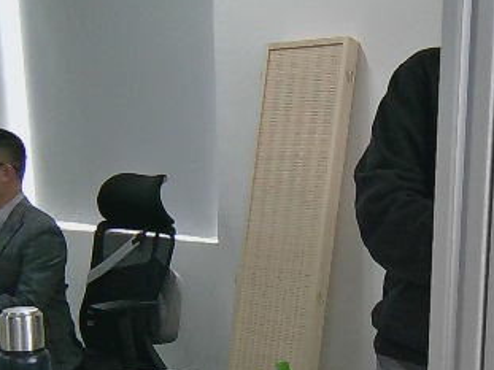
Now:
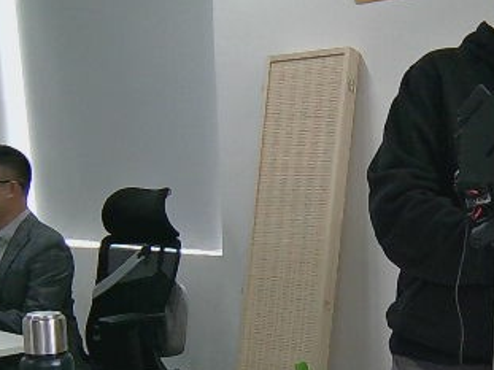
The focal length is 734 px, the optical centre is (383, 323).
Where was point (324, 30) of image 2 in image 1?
[324, 19]
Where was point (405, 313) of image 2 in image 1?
[389, 314]
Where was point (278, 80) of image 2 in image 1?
[277, 68]
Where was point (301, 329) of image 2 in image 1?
[293, 320]
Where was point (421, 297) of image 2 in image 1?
[406, 298]
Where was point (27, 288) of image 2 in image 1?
[20, 273]
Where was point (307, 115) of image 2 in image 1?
[304, 104]
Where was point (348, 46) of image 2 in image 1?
[347, 36]
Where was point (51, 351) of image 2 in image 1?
[28, 348]
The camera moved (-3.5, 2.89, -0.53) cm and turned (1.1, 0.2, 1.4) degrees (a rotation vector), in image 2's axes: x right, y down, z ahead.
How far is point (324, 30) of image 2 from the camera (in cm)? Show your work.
Same point in image 1: (324, 19)
Lens distortion: small
Corrected for the turn = (324, 19) rotated by (-1.1, -0.2, -1.4) degrees = (315, 37)
Shift in x = 315 - 324 = -9 px, too small to triangulate
Estimated depth ≈ 274.0 cm
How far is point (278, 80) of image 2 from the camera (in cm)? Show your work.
Same point in image 1: (277, 68)
Lens distortion: small
Corrected for the turn = (277, 68) rotated by (-1.1, -0.2, -1.4) degrees = (269, 86)
Shift in x = 269 - 278 = -9 px, too small to triangulate
Estimated depth ≈ 280.1 cm
